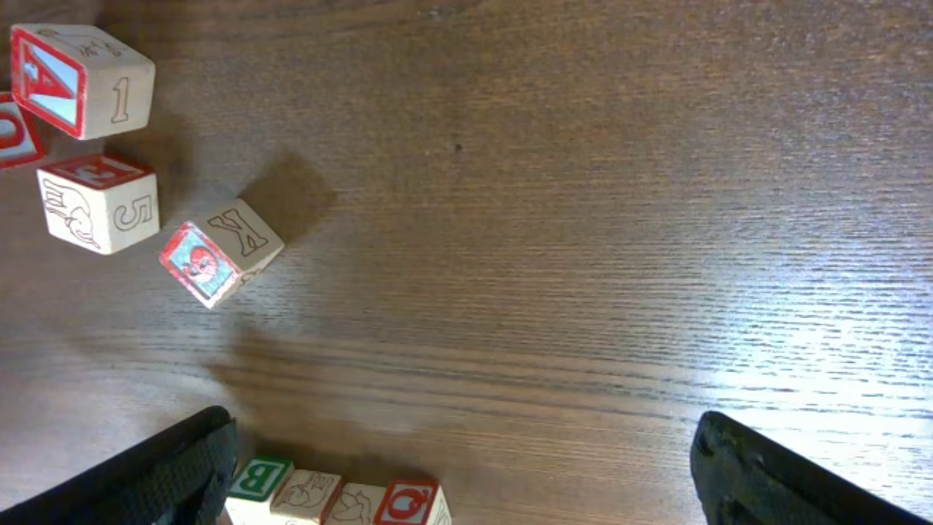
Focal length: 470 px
Where is the pale wooden block near (98,191) left-right relative to the gripper fingers, and how far? (Unit: metres) Digits only. Count right as positive.
-0.146
Up or down, and how much, to bring the fingers in line with the pale wooden block near (98,191) in the wrist camera picture? (Unit: metres) Digits only. Positive means down.
-0.019
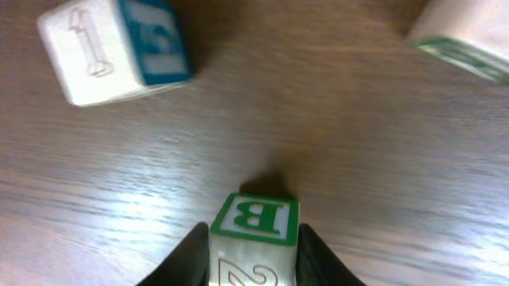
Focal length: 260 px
Up or down, and how much, to bring the fingers in line with the pale wooden block near (255,226) in the wrist camera picture? (Unit: metres) Digits only. Positive means down.
-0.010
